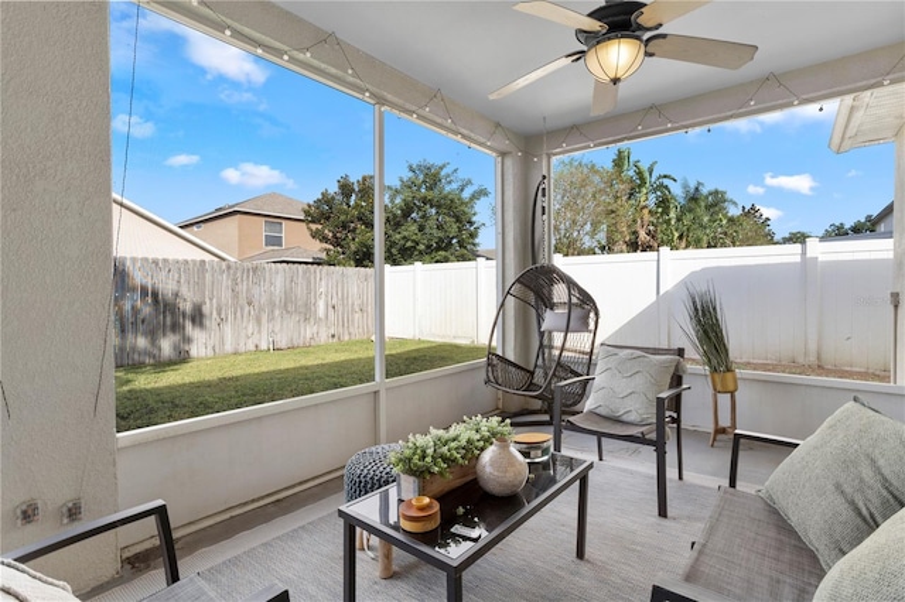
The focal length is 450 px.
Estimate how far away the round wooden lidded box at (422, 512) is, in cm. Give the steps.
Edge pixels: (398, 514), (440, 514)
Physical size ≈ 13.9 cm
Size in the image = 440 − 398 = 42 px
Distance = focal length × physical size / size in the image = 450 × 13.9 / 42 = 148.9 cm
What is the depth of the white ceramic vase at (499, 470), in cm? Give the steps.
Edge pixels: (502, 437), (502, 497)
Physical size ≈ 23.1 cm
Size in the image = 497 − 437 = 60 px
Distance = focal length × physical size / size in the image = 450 × 23.1 / 60 = 173.2 cm
